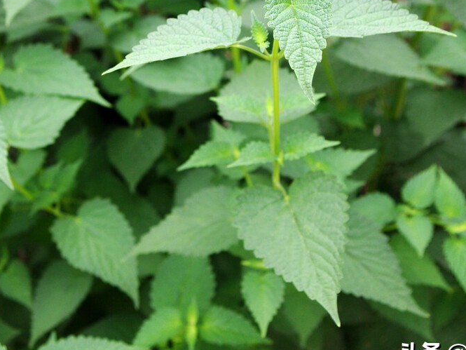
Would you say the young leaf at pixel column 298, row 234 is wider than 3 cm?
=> yes
